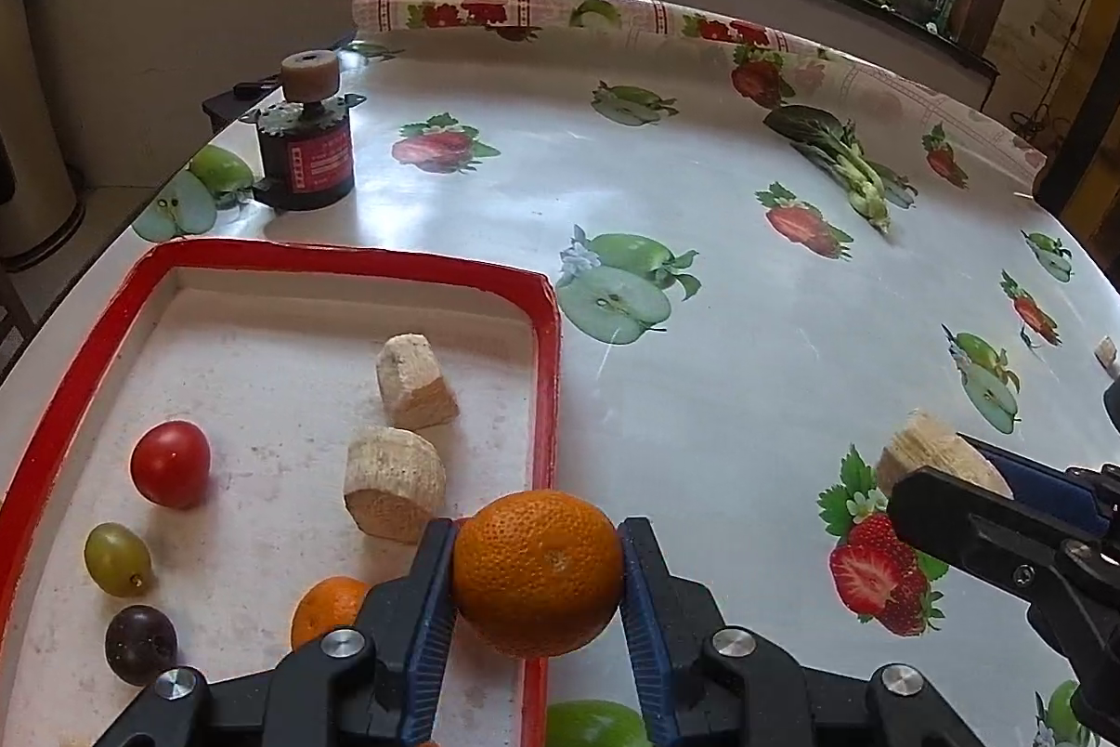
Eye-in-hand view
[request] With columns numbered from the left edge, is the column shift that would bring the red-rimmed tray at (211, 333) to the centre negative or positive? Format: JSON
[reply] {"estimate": "positive"}
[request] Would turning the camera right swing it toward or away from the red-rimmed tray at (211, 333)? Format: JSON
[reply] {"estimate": "away from"}
